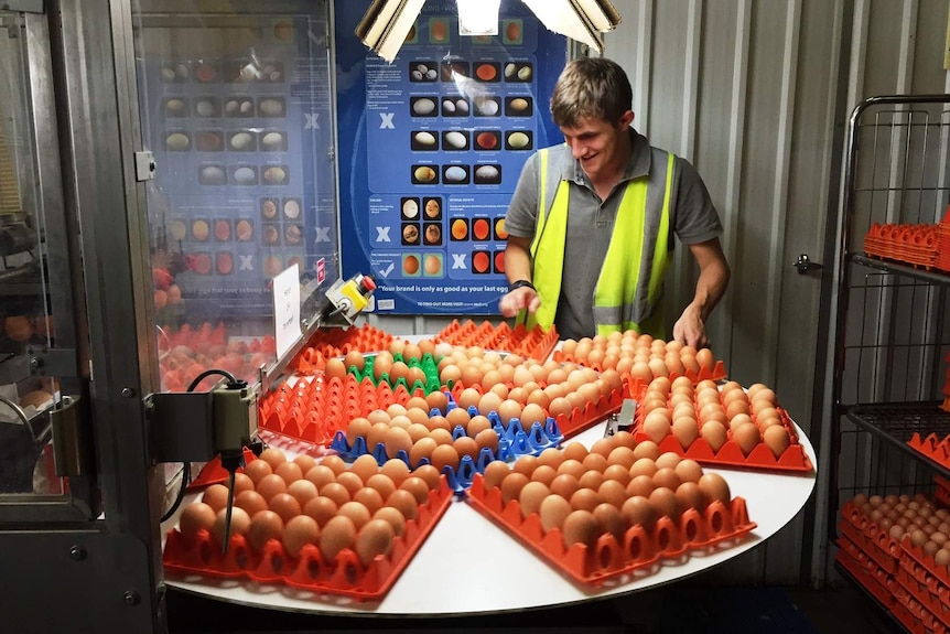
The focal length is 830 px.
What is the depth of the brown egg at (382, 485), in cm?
165.6
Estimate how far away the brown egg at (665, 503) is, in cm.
160.6
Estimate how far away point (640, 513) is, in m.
1.56
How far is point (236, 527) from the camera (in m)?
1.51
